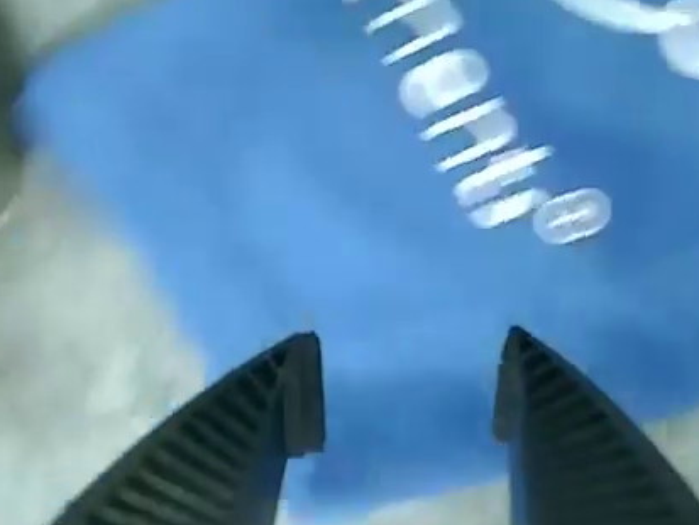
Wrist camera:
* **the blue shirt at pixel 539,144 distance to camera:** 189 millimeters
* **point 427,370 distance to camera:** 214 millimeters
* **point 121,408 distance to camera:** 221 millimeters
* **point 569,519 distance to camera:** 88 millimeters
* **point 473,493 distance to camera:** 232 millimeters
* **point 657,490 distance to camera:** 92 millimeters
